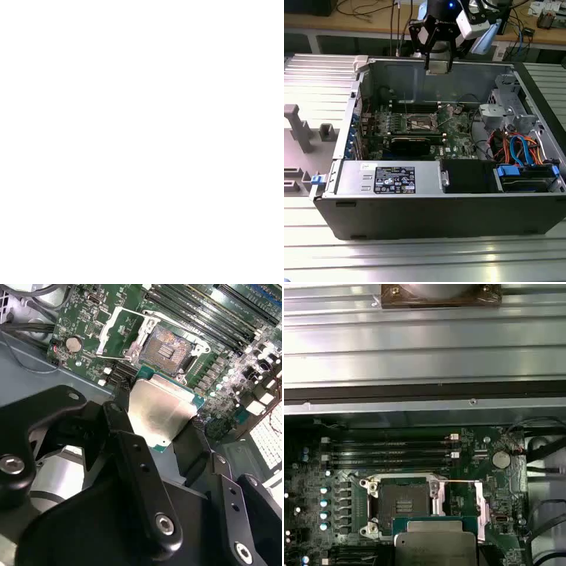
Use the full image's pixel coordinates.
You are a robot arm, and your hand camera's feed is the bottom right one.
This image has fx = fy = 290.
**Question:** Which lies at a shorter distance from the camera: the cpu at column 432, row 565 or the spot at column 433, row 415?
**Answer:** the cpu at column 432, row 565

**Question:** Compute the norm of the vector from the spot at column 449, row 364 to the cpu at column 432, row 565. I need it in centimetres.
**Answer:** 28.0 centimetres

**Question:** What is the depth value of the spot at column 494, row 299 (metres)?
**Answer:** 0.389 metres

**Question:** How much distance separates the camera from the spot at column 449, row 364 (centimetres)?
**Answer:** 38.5 centimetres

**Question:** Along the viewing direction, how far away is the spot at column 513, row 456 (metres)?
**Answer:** 0.345 metres

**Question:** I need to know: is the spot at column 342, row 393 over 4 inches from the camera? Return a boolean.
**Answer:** true

